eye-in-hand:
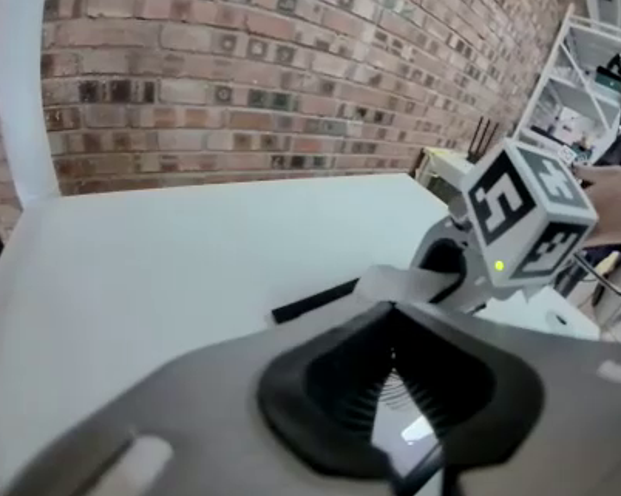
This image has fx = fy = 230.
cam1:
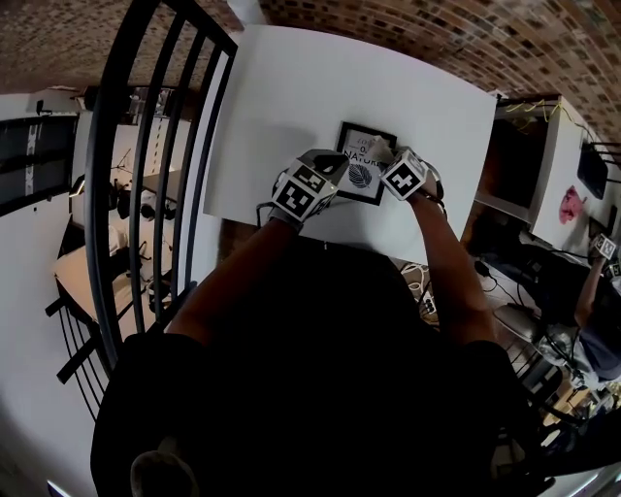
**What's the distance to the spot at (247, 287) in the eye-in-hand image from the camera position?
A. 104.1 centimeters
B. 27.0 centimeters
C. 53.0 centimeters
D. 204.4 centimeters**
B.

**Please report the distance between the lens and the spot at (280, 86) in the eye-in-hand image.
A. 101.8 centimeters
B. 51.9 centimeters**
B.

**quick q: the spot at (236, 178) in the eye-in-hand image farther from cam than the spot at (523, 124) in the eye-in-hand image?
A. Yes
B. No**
B.

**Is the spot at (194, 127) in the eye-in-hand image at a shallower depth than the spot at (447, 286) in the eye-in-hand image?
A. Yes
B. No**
B.

